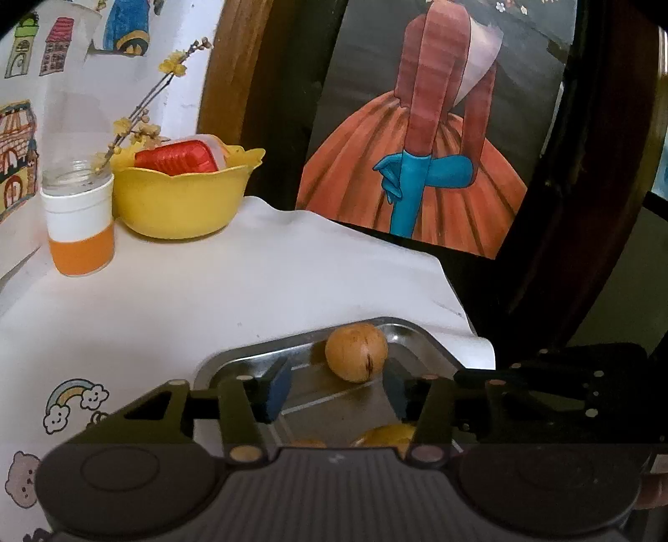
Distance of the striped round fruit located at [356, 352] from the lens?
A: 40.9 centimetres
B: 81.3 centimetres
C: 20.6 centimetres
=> C: 20.6 centimetres
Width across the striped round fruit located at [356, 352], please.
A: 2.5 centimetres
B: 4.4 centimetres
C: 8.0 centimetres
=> B: 4.4 centimetres
